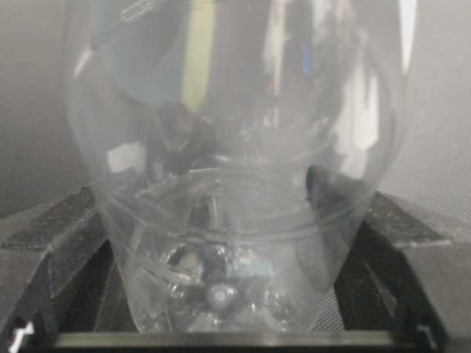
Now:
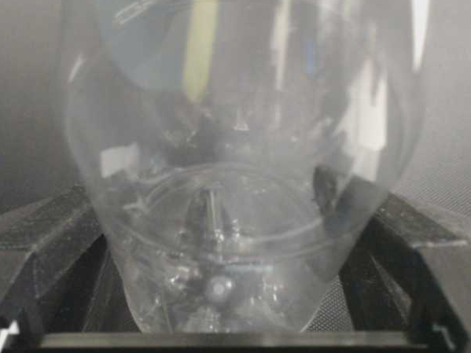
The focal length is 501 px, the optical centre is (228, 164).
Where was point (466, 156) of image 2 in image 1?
[462, 156]
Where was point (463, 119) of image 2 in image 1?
[457, 121]
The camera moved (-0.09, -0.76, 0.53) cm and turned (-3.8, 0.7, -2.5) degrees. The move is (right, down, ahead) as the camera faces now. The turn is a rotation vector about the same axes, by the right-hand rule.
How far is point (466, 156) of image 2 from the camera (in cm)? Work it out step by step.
Match in image 1: (462, 156)
Lens distortion: small
With the camera's turn undone = (462, 156) rotated by (3.8, -0.7, 2.5) degrees = (456, 133)
Shift in y = 133 − 156 = -23 px
Pixels from centre = 133 − 164 = -31 px
Depth = (focal length × move down − pixels from centre × move ahead) / shift = (501 × (-0.76) − (-31) × 0.53) / (-23) = (-380.76 − (-16.43)) / (-23) = -364.33 / (-23) = 15.8 cm
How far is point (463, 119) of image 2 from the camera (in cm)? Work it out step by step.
Match in image 1: (457, 121)
Lens distortion: small
With the camera's turn undone = (457, 121) rotated by (3.8, -0.7, 2.5) degrees = (454, 98)
Shift in y = 98 − 119 = -21 px
Pixels from centre = 98 − 164 = -66 px
Depth = (focal length × move down − pixels from centre × move ahead) / shift = (501 × (-0.76) − (-66) × 0.53) / (-21) = (-380.76 − (-34.98)) / (-21) = -345.78 / (-21) = 16.5 cm
